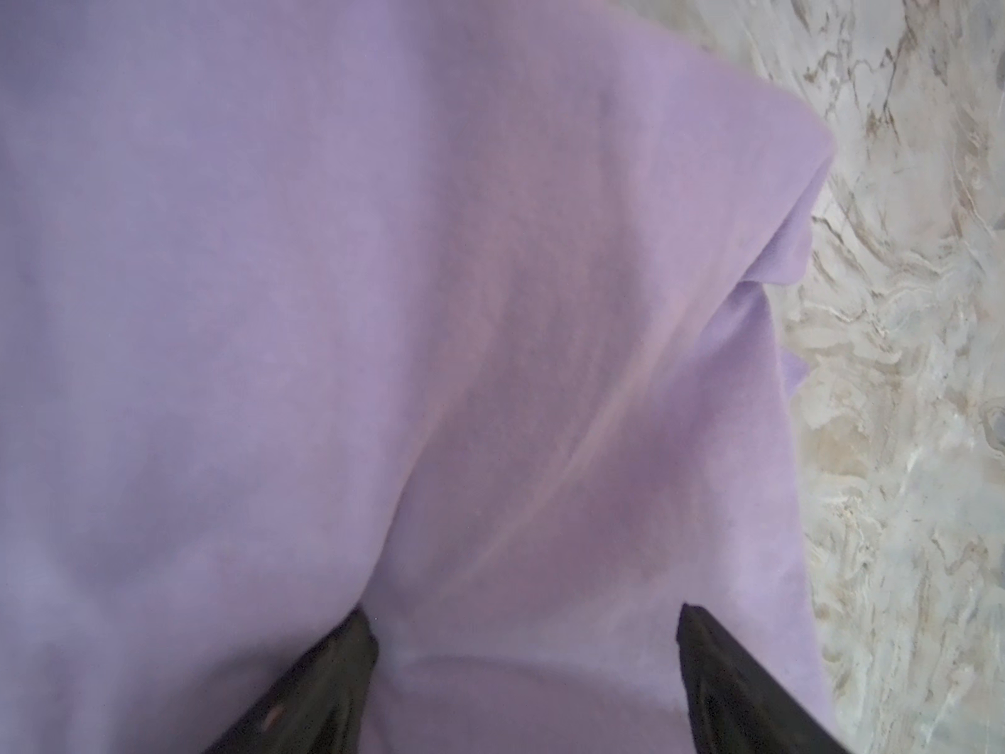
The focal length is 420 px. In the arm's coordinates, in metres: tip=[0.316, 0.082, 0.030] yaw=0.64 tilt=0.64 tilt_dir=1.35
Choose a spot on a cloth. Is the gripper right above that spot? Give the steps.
Cloth: pixel (350, 265)
Going straight down, the gripper lands at: (473, 592)
Error right in the image ≈ -0.031 m
Error up in the image ≈ 0.073 m
Image right, in the arm's axes = (cos(yaw), sin(yaw)) = (cos(0.64), sin(0.64)) = (0.802, 0.597)
Image up, in the arm's axes = (-sin(yaw), cos(yaw)) = (-0.597, 0.802)
Move = error right * image right + error up * image up = -0.031 * (0.802, 0.597) + 0.073 * (-0.597, 0.802) = (-0.068, 0.040) m
New position = tip + move = (0.316, 0.082) + (-0.068, 0.040) = (0.248, 0.122) m
Distance to move = sqrt((-0.068)^2 + 0.040^2) = 0.079 m
Lined up (within 0.02 m)? 0.079 >= 0.02, so no
